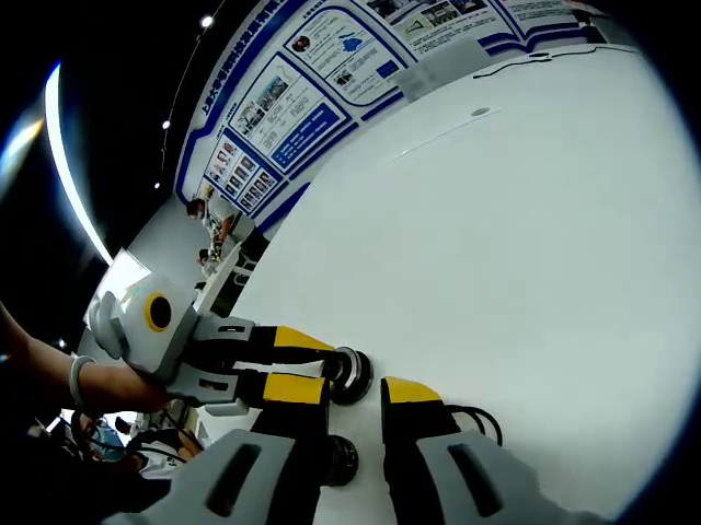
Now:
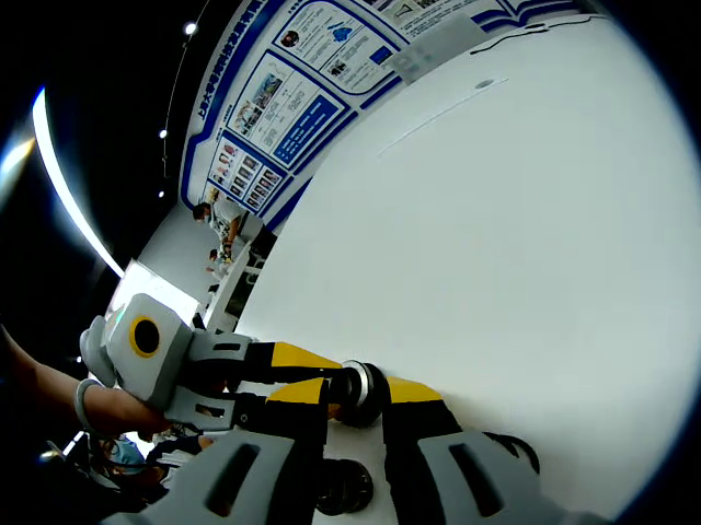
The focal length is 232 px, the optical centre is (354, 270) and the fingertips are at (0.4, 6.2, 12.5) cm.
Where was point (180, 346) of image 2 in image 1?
[187, 325]
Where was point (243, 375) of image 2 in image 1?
[245, 356]
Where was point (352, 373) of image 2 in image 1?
[343, 357]
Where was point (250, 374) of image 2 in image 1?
[252, 354]
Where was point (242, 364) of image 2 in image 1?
[246, 344]
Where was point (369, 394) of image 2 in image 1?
[357, 376]
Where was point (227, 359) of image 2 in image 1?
[232, 339]
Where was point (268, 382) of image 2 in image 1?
[267, 363]
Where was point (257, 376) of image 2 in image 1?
[258, 357]
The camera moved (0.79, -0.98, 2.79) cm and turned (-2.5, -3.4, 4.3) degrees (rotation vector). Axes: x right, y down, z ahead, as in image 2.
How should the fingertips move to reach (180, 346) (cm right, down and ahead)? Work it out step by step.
Match in image 1: (187, 325)
Lens distortion: too large to triangulate
Depth by eye ≈ 13.5 cm
Right of the camera ≈ -13.5 cm
Down from the camera ≈ 5.9 cm
Offset = (right, down, depth) - fingertips = (-13.5, 5.9, 13.5) - (0.4, 6.2, 12.5) = (-13.9, -0.3, 1.0) cm
Between the fingers? no
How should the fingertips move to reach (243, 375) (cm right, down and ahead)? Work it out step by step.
Match in image 1: (245, 356)
Lens distortion: too large to triangulate
Depth by eye ≈ 14.4 cm
Right of the camera ≈ -8.2 cm
Down from the camera ≈ 7.8 cm
Offset = (right, down, depth) - fingertips = (-8.2, 7.8, 14.4) - (0.4, 6.2, 12.5) = (-8.6, 1.6, 1.9) cm
Between the fingers? no
